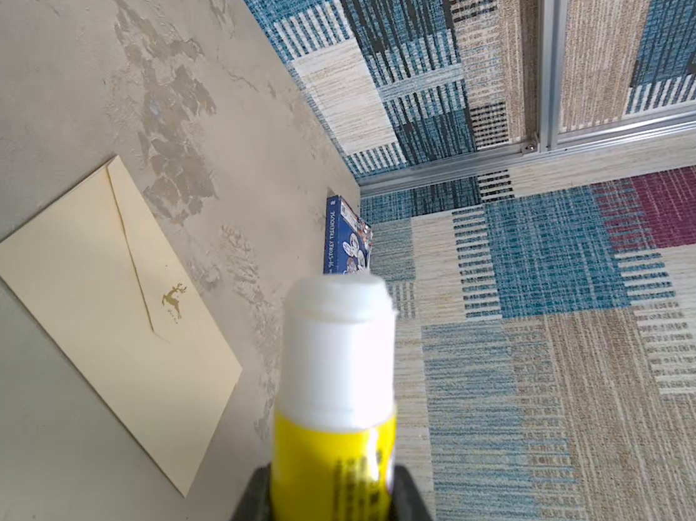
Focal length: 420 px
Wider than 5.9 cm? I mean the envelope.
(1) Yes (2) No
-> (1) Yes
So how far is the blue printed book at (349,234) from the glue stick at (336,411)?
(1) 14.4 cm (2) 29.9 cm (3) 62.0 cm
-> (3) 62.0 cm
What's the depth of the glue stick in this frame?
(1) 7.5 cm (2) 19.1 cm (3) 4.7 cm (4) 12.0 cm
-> (1) 7.5 cm
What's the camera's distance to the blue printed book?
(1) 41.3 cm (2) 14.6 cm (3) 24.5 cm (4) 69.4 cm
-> (4) 69.4 cm
